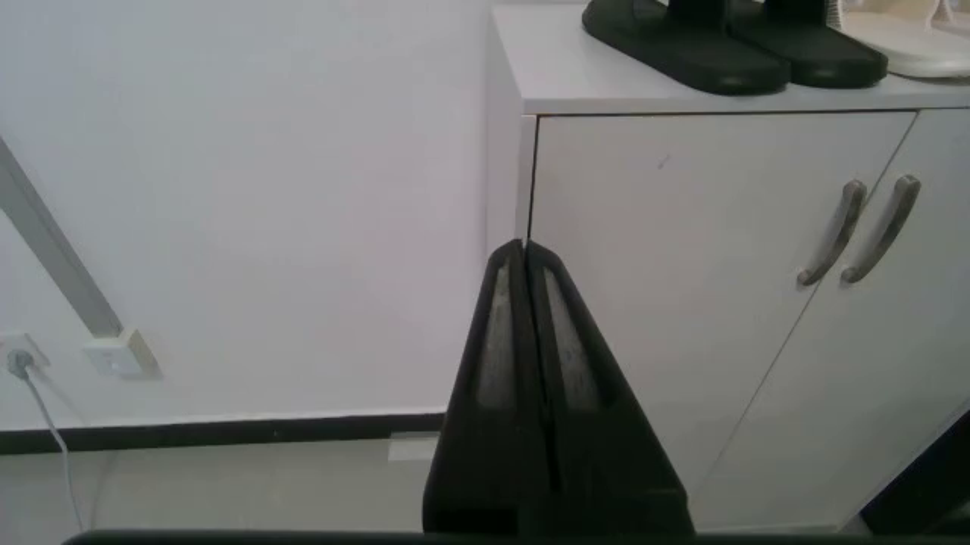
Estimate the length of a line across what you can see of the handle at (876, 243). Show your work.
True size ≈ 8.9 cm
Edge pixels: (852, 284), (915, 179)
Apparent size = √((915 − 852)² + (284 − 179)²) = 122 px
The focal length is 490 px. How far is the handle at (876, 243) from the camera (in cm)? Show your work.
Depth = focal length × true size ÷ apparent size = 490 × 8.9 ÷ 122 = 35.7 cm
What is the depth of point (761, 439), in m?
0.539
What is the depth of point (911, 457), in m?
0.584
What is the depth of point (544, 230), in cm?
32.5
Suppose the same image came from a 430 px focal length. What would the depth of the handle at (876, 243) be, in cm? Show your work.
Depth = focal length × true size ÷ apparent size = 430 × 8.9 ÷ 122 = 31.4 cm
